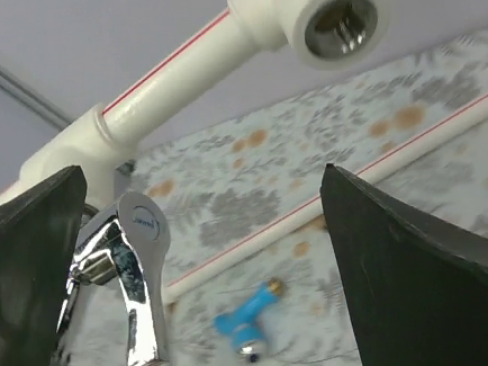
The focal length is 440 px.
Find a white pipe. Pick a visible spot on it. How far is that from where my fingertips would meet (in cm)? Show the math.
Where the fingertips would meet: at (202, 178), depth ≈ 14.9 cm
White pipe: at (222, 46), depth ≈ 19.6 cm
Forward = object depth − fingertip depth = 19.6 − 14.9 = 4.7 cm
Right of the fingertips ≈ 0.8 cm
Down from the fingertips ≈ -5.3 cm
Distance = √(forward² + right² + down²) = √(4.7² + 0.8² + (-5.3)²) = 7.1 cm
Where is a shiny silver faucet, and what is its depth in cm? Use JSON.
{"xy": [124, 240], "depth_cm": 16.6}
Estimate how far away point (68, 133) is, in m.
0.226
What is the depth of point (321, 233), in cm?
56.9
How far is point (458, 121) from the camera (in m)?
0.532
